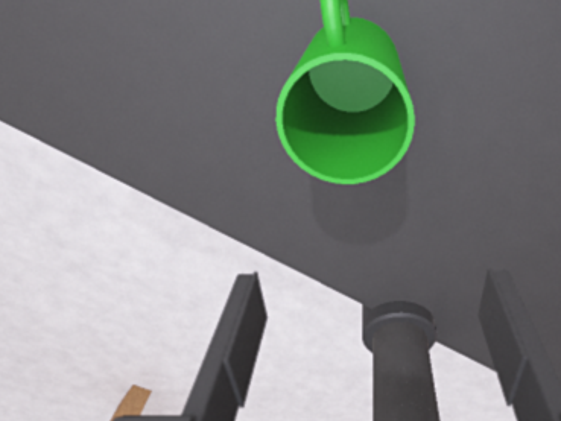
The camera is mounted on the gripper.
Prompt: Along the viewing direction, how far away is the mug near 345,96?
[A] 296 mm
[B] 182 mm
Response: A

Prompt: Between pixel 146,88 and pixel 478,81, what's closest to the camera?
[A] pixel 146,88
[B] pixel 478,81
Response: B

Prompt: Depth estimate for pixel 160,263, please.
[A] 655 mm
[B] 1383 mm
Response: B

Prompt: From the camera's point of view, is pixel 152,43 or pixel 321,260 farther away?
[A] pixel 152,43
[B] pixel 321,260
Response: B

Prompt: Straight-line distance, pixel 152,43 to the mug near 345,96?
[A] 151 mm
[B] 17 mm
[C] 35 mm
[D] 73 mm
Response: A

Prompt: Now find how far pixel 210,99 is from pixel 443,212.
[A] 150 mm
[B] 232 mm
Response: B

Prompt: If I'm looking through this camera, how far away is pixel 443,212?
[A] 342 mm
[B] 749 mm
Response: A

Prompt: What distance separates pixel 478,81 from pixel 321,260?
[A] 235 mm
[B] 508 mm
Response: A

